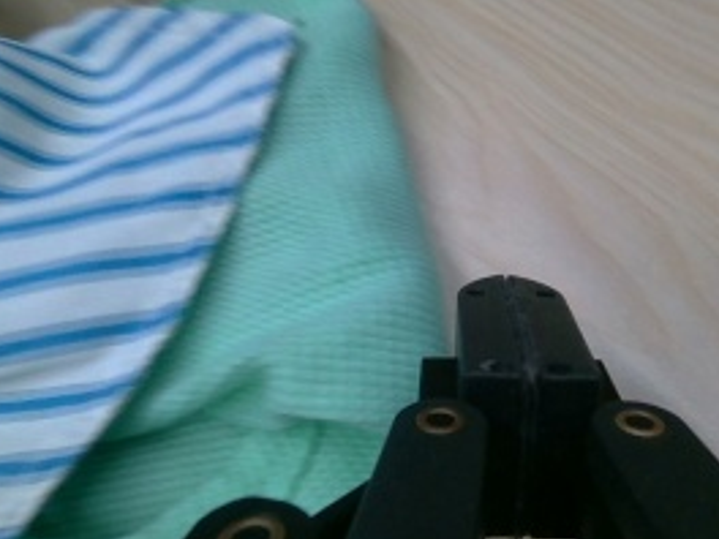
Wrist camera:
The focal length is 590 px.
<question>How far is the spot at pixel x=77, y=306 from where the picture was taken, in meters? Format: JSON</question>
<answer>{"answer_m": 0.120}</answer>
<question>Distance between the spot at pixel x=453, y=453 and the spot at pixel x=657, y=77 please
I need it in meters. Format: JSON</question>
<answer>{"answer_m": 0.156}</answer>
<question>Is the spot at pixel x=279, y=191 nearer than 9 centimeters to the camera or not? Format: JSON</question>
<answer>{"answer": false}</answer>
